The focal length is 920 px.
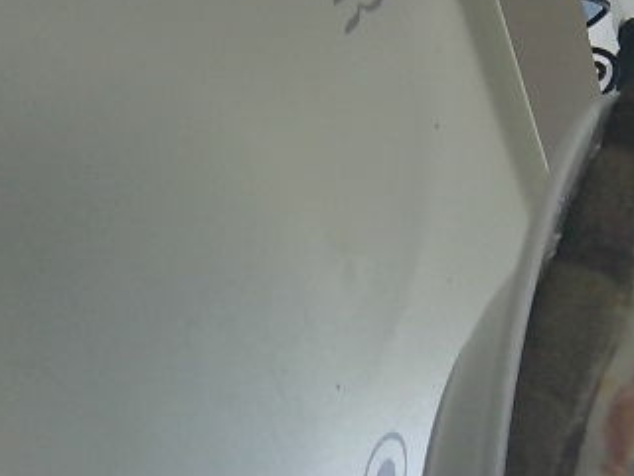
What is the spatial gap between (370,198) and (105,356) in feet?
0.407

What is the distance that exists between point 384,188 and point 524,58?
0.493ft

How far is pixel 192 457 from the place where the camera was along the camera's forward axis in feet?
0.794

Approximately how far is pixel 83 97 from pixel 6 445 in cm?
7.2

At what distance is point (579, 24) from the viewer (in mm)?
505

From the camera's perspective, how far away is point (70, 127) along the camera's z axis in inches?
7.82

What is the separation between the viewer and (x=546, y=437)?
0.137 m

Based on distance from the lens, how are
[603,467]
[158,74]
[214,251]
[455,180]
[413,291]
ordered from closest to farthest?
[603,467] → [158,74] → [214,251] → [413,291] → [455,180]

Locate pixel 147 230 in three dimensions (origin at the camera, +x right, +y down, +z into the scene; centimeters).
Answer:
(-4.0, -0.2, 22.1)

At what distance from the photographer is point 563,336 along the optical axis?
0.143 meters

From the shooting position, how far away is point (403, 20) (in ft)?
1.057

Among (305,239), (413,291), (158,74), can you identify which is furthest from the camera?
(413,291)

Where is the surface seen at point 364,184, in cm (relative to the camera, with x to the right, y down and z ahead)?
(1.6, -1.8, 30.8)

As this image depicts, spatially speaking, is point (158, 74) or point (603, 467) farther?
point (158, 74)

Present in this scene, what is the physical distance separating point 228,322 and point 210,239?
0.079 ft

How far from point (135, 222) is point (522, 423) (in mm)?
111

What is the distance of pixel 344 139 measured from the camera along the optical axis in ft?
0.965

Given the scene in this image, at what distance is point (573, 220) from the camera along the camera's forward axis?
0.511 feet

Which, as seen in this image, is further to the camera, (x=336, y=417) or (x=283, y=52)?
(x=336, y=417)

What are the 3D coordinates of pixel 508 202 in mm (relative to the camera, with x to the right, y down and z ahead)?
(89, -16, 421)

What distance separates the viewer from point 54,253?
7.79 inches

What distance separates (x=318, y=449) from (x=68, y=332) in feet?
0.385

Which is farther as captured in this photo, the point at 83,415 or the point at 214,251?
the point at 214,251
